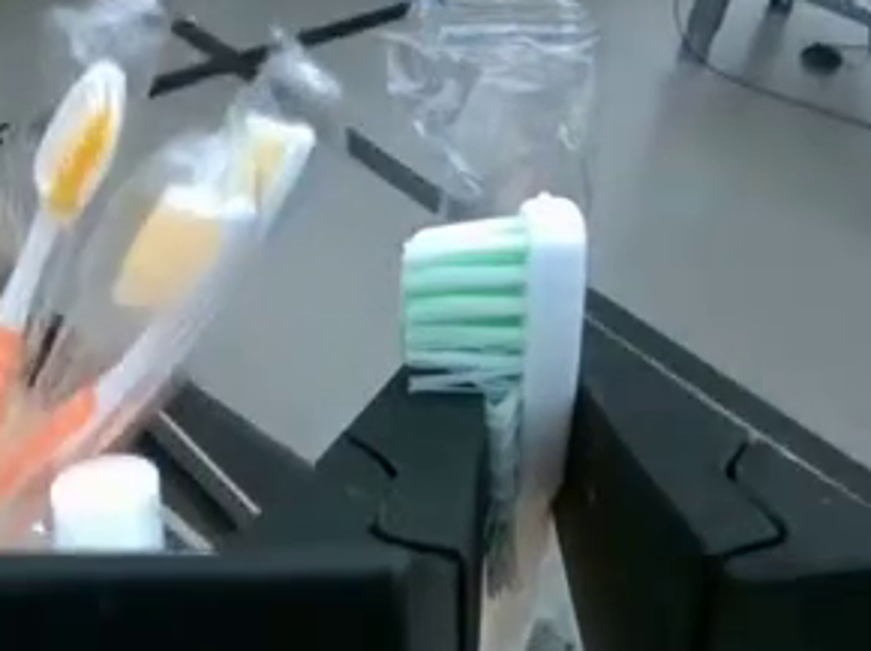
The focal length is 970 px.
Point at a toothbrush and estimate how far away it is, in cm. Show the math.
Location: (494, 271)
Endpoints: (415, 391), (575, 391)
Size in the image = 575 - 415 = 160 px
Actual size ~ 1.4 cm
Depth = focal length * actual size / size in the image = 970 * 1.4 / 160 = 8.5 cm
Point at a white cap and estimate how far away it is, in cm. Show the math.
Location: (106, 517)
Endpoints: (52, 502), (157, 502)
Size in the image = 157 - 52 = 105 px
Actual size ~ 2.0 cm
Depth = focal length * actual size / size in the image = 970 * 2.0 / 105 = 18.5 cm
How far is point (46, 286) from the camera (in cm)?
19.1
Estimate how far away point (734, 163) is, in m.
2.192
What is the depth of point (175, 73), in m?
2.163
